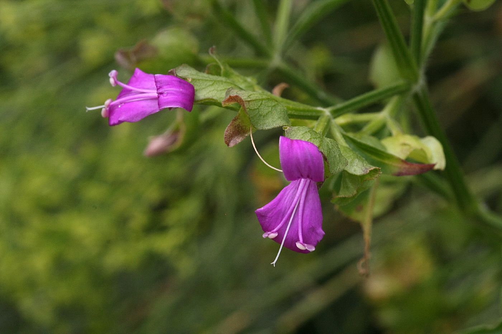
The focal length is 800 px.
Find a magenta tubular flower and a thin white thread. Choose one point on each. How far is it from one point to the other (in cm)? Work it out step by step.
Magenta tubular flower: pixel (296, 198), depth: about 14.3 cm
Thin white thread: pixel (285, 233), depth: about 14.5 cm
Offset in the image plane: about 0.7 cm
Depth offset = 14.5 - 14.3 = 0.2 cm
Total distance = sqrt(offset in the image plane^2 + depth offset^2) = sqrt(0.7^2 + 0.2^2) = 0.7 cm
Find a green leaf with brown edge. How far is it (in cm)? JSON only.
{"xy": [385, 157], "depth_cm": 16.0}
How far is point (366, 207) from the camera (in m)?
0.182
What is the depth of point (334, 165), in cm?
14.1
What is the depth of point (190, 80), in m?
0.149
